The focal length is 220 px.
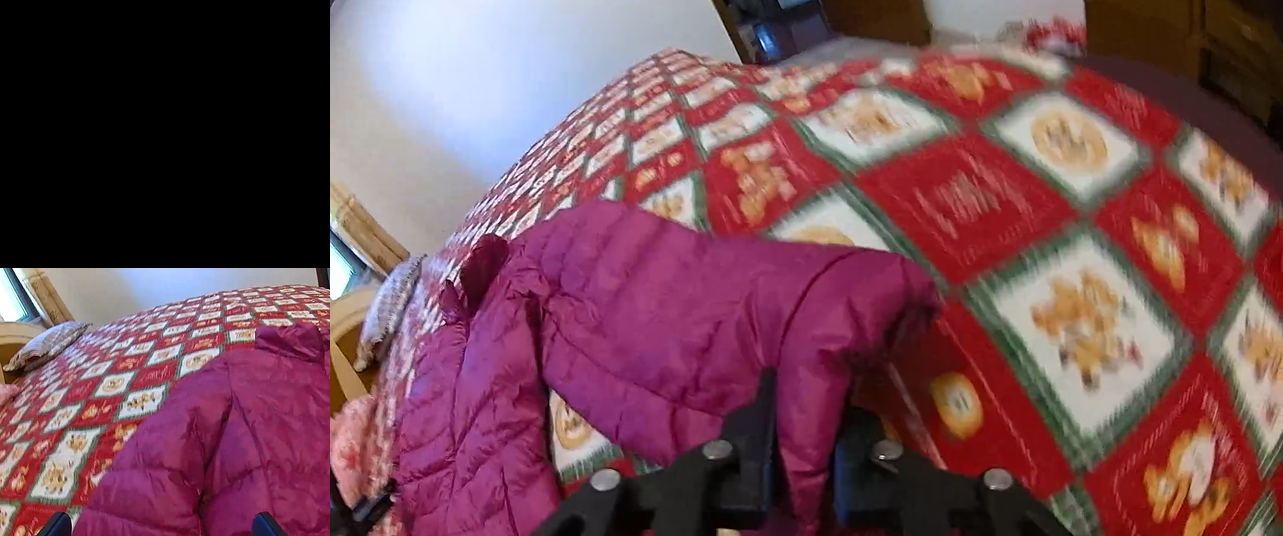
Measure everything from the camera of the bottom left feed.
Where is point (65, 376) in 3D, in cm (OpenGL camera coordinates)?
(-32.6, 9.7, -67.6)

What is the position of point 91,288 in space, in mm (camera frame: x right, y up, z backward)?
(-739, 1237, -2001)

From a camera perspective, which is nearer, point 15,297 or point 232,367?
point 232,367

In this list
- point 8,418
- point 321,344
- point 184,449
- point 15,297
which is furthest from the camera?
point 15,297

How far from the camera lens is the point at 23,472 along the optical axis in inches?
12.44

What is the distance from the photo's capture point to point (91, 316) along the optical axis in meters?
2.19

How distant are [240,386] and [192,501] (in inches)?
5.40

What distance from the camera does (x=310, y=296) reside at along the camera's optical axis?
27.43 inches

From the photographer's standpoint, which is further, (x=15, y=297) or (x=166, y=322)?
(x=15, y=297)

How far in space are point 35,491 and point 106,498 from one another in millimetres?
168

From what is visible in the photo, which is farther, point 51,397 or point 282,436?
point 51,397

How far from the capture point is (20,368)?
1246mm

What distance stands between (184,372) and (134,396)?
0.10 metres

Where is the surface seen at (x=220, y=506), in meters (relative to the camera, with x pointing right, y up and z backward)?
(0.040, -0.073, -0.138)

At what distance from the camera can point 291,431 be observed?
6.33 inches

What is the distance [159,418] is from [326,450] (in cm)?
16.7

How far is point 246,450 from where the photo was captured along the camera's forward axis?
154 millimetres

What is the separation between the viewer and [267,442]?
153 mm

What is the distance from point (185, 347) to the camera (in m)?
0.50

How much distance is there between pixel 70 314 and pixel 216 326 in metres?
1.67

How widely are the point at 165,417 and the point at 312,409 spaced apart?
0.15 metres

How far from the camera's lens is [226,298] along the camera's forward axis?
0.93 meters

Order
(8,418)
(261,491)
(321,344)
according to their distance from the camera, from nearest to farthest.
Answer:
1. (261,491)
2. (321,344)
3. (8,418)
